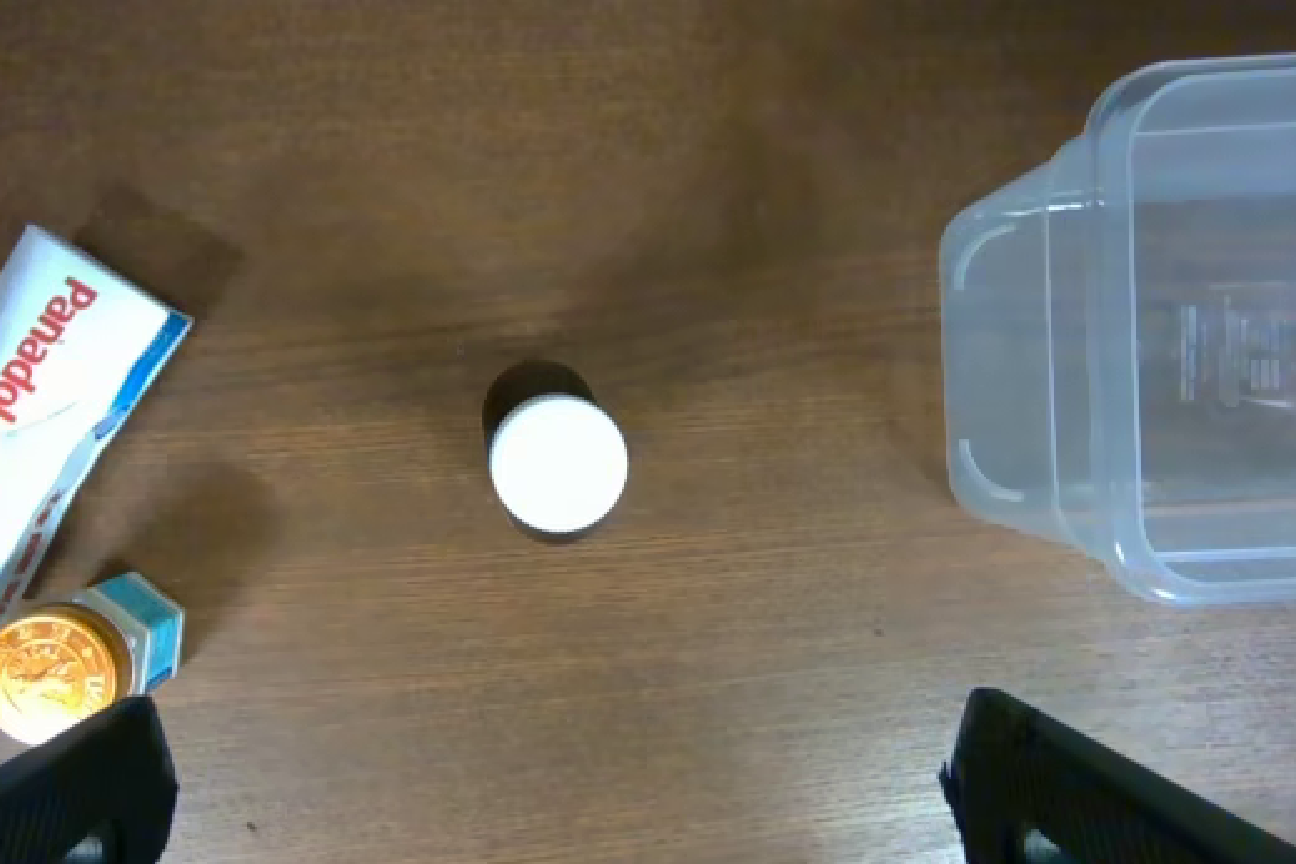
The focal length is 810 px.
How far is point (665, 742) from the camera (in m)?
0.292
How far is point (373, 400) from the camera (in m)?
0.283
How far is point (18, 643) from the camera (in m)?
0.226
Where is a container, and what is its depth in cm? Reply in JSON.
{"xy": [1097, 378], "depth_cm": 19.9}
